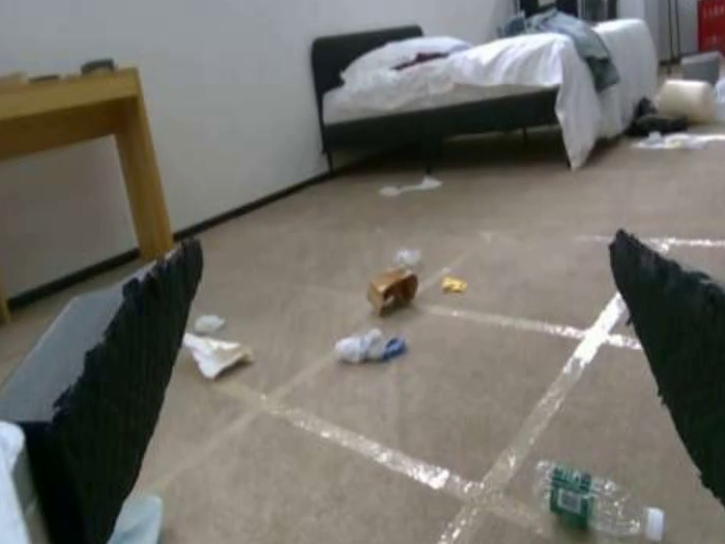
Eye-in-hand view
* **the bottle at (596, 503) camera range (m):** 0.74
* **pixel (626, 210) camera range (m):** 1.94
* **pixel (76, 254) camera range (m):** 2.78
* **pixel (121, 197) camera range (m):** 2.95
